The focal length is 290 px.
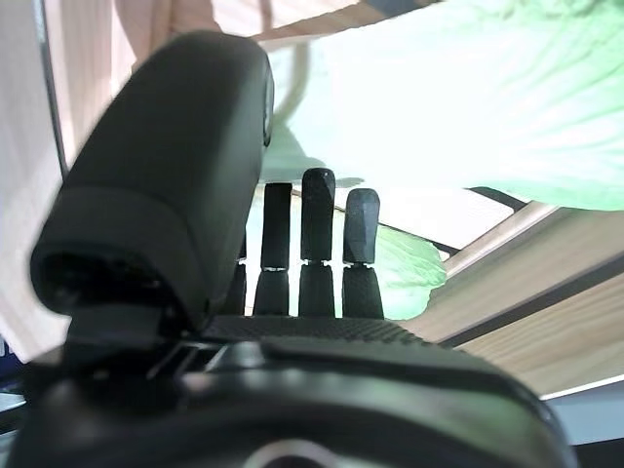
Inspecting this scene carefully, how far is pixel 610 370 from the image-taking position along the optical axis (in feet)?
0.685

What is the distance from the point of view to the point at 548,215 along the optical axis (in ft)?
0.874

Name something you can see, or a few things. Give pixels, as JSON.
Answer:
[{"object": "pale leaves", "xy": [468, 97]}]
